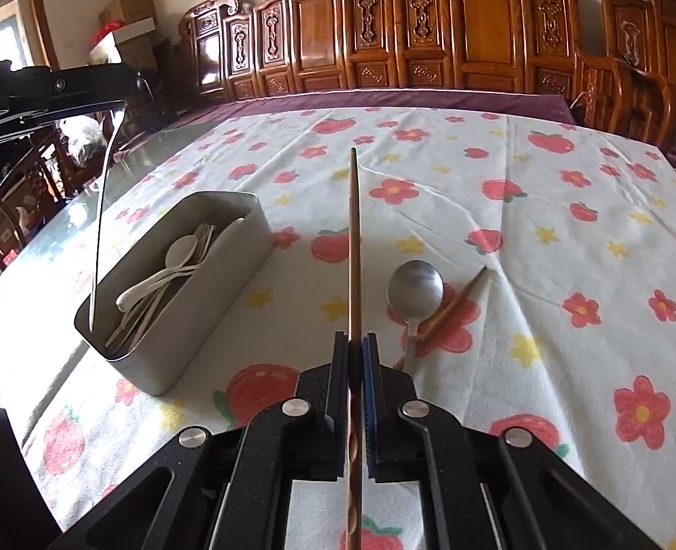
- the spot at pixel (181, 194) vs the spot at pixel (249, 285) closest: spot at pixel (249, 285)
- straight-line distance the spot at pixel (405, 405) to the spot at pixel (470, 192) (cm): 31.6
- the spot at pixel (283, 204) depth (from camera) (cm): 39.1
- distant one of the spot at pixel (610, 261), the spot at pixel (624, 155): spot at pixel (624, 155)
